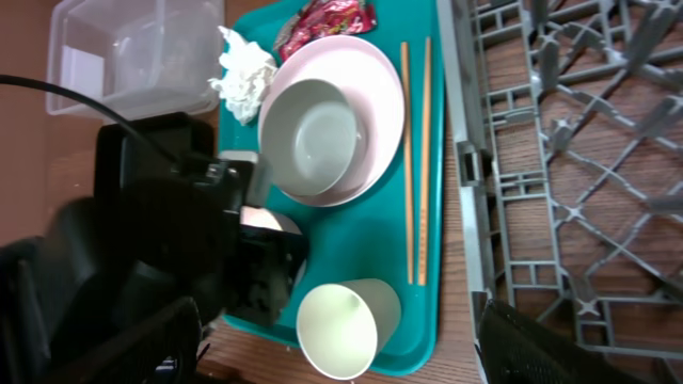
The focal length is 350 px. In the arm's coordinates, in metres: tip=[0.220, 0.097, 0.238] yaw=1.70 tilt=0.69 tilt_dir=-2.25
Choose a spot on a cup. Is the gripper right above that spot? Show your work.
Cup: at (349, 309)
Spot straight below the gripper: (478, 242)
Error right in the picture ≈ -0.096 m
Error up in the picture ≈ -0.058 m
Picture right, in the arm's axes = (cos(yaw), sin(yaw)) = (cos(1.70), sin(1.70)) = (-0.129, 0.992)
Picture up, in the arm's axes = (-sin(yaw), cos(yaw)) = (-0.992, -0.129)
Move = error right · picture right + error up · picture up = -0.096 · (-0.129, 0.992) + (-0.058) · (-0.992, -0.129) = (0.070, -0.088) m
New position = tip + move = (0.220, 0.097) + (0.070, -0.088) = (0.290, 0.009) m
Distance to move = √(0.070² + (-0.088)²) = 0.112 m
Lined up (within 0.02 m)? 0.112 ≥ 0.02, so no
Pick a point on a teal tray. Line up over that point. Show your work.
Teal tray: at (354, 230)
Spot straight below the gripper: (478, 242)
Error right in the picture ≈ -0.124 m
Error up in the picture ≈ 0.006 m
Picture right, in the arm's axes = (cos(yaw), sin(yaw)) = (cos(1.70), sin(1.70)) = (-0.129, 0.992)
Picture up, in the arm's axes = (-sin(yaw), cos(yaw)) = (-0.992, -0.129)
Move = error right · picture right + error up · picture up = -0.124 · (-0.129, 0.992) + 0.006 · (-0.992, -0.129) = (0.010, -0.124) m
New position = tip + move = (0.220, 0.097) + (0.010, -0.124) = (0.230, -0.027) m
Distance to move = √(0.010² + (-0.124)²) = 0.124 m
Lined up before moving (within 0.02 m)? 0.124 ≥ 0.02, so no
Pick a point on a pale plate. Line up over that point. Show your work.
Pale plate: at (343, 60)
Spot straight below the gripper: (478, 242)
Error right in the picture ≈ -0.133 m
Error up in the picture ≈ 0.191 m
Picture right, in the arm's axes = (cos(yaw), sin(yaw)) = (cos(1.70), sin(1.70)) = (-0.129, 0.992)
Picture up, in the arm's axes = (-sin(yaw), cos(yaw)) = (-0.992, -0.129)
Move = error right · picture right + error up · picture up = -0.133 · (-0.129, 0.992) + 0.191 · (-0.992, -0.129) = (-0.172, -0.157) m
New position = tip + move = (0.220, 0.097) + (-0.172, -0.157) = (0.048, -0.060) m
Distance to move = √((-0.172)² + (-0.157)²) = 0.233 m
Lined up before moving (within 0.02 m)? 0.233 ≥ 0.02, so no
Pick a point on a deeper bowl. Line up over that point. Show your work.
Deeper bowl: at (312, 137)
Spot straight below the gripper: (478, 242)
Error right in the picture ≈ -0.176 m
Error up in the picture ≈ 0.112 m
Picture right, in the arm's axes = (cos(yaw), sin(yaw)) = (cos(1.70), sin(1.70)) = (-0.129, 0.992)
Picture up, in the arm's axes = (-sin(yaw), cos(yaw)) = (-0.992, -0.129)
Move = error right · picture right + error up · picture up = -0.176 · (-0.129, 0.992) + 0.112 · (-0.992, -0.129) = (-0.088, -0.189) m
New position = tip + move = (0.220, 0.097) + (-0.088, -0.189) = (0.132, -0.092) m
Distance to move = √((-0.088)² + (-0.189)²) = 0.208 m
Lined up before moving (within 0.02 m)? 0.208 ≥ 0.02, so no
